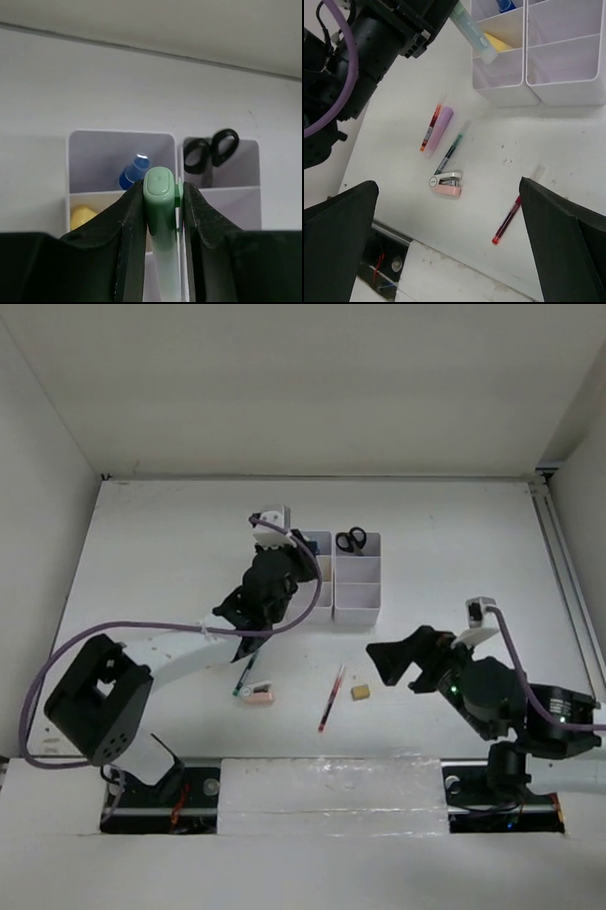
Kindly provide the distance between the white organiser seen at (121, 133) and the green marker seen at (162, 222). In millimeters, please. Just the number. 121
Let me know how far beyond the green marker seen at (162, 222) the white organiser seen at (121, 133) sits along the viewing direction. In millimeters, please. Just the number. 107
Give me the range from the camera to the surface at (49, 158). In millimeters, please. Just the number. 344
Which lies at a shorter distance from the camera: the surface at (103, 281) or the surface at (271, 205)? surface at (103, 281)
